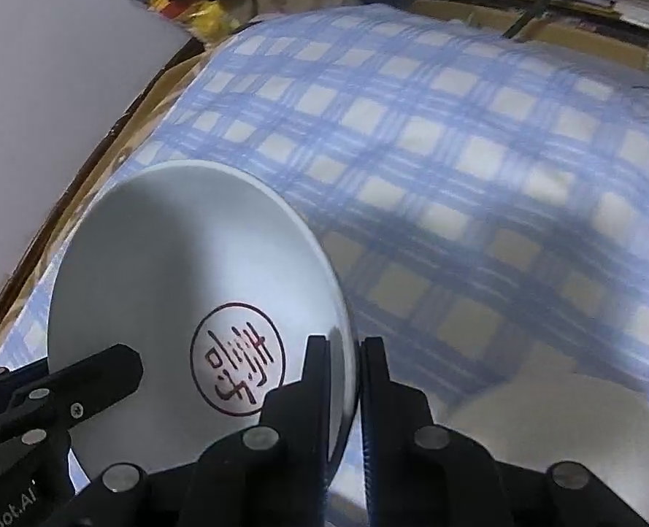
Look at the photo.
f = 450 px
- the spot at pixel <525, 26>/the spot at pixel <347, 225> farther from lens: the spot at pixel <525, 26>
- greater camera distance (the spot at pixel <395, 17>, the spot at pixel <485, 254>): the spot at pixel <395, 17>
- the spot at pixel <507, 109> range from camera: 0.30 meters
- camera-to-spot at pixel <626, 144> distance: 0.25 meters
- camera-to-spot at pixel <147, 142> distance: 0.45 meters
- the spot at pixel <485, 254> to the spot at pixel <525, 26> straight line: 0.84 meters
